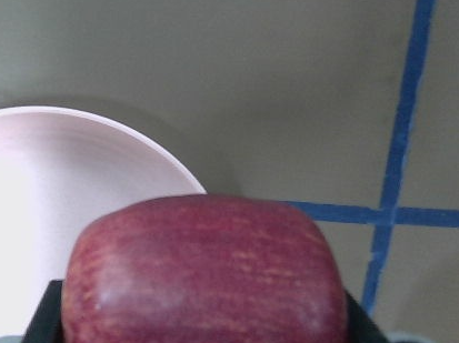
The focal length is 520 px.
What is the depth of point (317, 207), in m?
0.281
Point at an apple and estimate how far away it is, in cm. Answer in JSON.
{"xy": [206, 323], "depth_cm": 11.2}
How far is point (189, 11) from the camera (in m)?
0.261
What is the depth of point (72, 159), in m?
0.270
